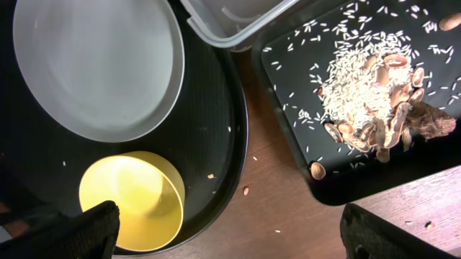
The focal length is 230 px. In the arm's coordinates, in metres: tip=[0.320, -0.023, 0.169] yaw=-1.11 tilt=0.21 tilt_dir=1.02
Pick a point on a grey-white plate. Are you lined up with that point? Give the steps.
Grey-white plate: at (99, 47)
Where the gripper would land: (246, 123)
Offset right in the image ≈ -0.166 m
Offset up in the image ≈ 0.080 m
Image right, in the arm's axes = (cos(yaw), sin(yaw)) = (cos(-1.11), sin(-1.11)) = (0.445, -0.896)
Image up, in the arm's axes = (-sin(yaw), cos(yaw)) = (0.896, 0.445)
Move = offset right × image right + offset up × image up = -0.166 × (0.445, -0.896) + 0.080 × (0.896, 0.445) = (-0.002, 0.184) m
Target = tip + move = (0.320, -0.023) + (-0.002, 0.184) = (0.318, 0.161) m
Length of the move = √((-0.002)² + 0.184²) = 0.184 m
Lined up (within 0.02 m)? 0.184 ≥ 0.02, so no
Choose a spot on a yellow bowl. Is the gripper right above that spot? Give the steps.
Yellow bowl: at (133, 178)
Where the gripper would land: (246, 123)
Offset right in the image ≈ -0.142 m
Offset up in the image ≈ -0.080 m
Image right, in the arm's axes = (cos(yaw), sin(yaw)) = (cos(-1.11), sin(-1.11)) = (0.445, -0.896)
Image up, in the arm's axes = (-sin(yaw), cos(yaw)) = (0.896, 0.445)
Move = offset right × image right + offset up × image up = -0.142 × (0.445, -0.896) + (-0.080) × (0.896, 0.445) = (-0.135, 0.092) m
Target = tip + move = (0.320, -0.023) + (-0.135, 0.092) = (0.185, 0.069) m
Length of the move = √((-0.135)² + 0.092²) = 0.163 m
Lined up (within 0.02 m)? 0.163 ≥ 0.02, so no
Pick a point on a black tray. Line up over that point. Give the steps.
Black tray: at (433, 157)
Where the gripper would land: (246, 123)
Offset right in the image ≈ 0.190 m
Offset up in the image ≈ -0.027 m
Image right, in the arm's axes = (cos(yaw), sin(yaw)) = (cos(-1.11), sin(-1.11)) = (0.445, -0.896)
Image up, in the arm's axes = (-sin(yaw), cos(yaw)) = (0.896, 0.445)
Move = offset right × image right + offset up × image up = 0.190 × (0.445, -0.896) + (-0.027) × (0.896, 0.445) = (0.060, -0.182) m
Target = tip + move = (0.320, -0.023) + (0.060, -0.182) = (0.380, -0.205) m
Length of the move = √(0.060² + (-0.182)²) = 0.192 m
Already lined up (within 0.02 m)? 0.192 ≥ 0.02, so no
